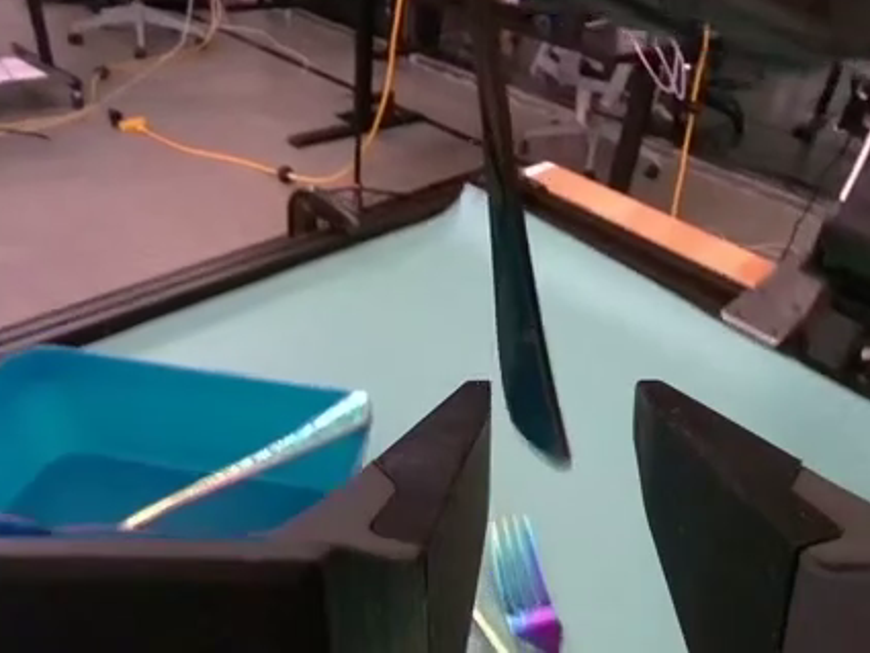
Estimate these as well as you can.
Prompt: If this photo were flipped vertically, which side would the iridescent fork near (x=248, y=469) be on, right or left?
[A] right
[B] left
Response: B

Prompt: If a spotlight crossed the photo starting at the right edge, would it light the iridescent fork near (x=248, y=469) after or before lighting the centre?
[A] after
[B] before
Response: A

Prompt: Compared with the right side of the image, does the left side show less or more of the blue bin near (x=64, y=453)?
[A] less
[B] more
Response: B

